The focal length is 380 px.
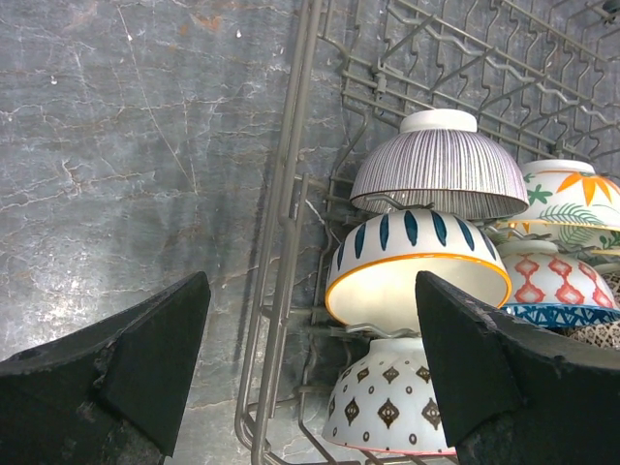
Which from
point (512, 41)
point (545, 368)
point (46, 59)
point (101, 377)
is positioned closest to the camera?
point (545, 368)

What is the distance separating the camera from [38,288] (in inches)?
8.31

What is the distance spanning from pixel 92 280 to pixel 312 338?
0.490ft

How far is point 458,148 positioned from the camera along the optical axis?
0.207 metres

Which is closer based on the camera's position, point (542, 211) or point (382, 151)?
point (382, 151)

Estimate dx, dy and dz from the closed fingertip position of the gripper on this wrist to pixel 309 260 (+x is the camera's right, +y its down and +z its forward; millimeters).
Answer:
(-2, 2, 132)

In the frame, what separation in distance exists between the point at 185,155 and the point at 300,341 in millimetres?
152

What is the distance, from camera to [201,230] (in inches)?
9.88

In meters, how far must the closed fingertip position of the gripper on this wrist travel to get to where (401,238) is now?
0.072

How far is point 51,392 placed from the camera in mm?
68

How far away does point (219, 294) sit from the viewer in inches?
9.96

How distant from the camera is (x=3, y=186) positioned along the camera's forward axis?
207 mm

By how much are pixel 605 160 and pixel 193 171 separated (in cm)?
48.2

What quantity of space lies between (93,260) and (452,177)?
0.692ft

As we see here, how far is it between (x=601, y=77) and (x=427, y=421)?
19.35 inches

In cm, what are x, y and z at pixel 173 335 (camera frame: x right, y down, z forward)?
(-4.5, 3.3, 11.9)

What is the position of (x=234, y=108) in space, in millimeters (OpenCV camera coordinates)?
(-57, -86, 265)

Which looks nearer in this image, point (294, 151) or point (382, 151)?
point (382, 151)

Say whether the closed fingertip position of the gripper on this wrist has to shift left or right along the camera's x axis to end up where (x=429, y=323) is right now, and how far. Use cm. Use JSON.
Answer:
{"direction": "right", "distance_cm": 4.0}

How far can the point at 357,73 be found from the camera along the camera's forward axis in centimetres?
30.9

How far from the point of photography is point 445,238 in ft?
0.650

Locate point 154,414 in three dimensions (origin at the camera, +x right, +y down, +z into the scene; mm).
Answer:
(-45, 51, 105)

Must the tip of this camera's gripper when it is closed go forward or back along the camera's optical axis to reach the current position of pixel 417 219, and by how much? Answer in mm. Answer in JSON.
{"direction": "forward", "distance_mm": 59}

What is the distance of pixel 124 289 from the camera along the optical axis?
0.752 feet

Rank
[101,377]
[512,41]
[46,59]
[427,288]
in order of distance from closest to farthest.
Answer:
[101,377]
[427,288]
[46,59]
[512,41]

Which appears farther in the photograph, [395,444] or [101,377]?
[395,444]

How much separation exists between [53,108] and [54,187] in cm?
4.7
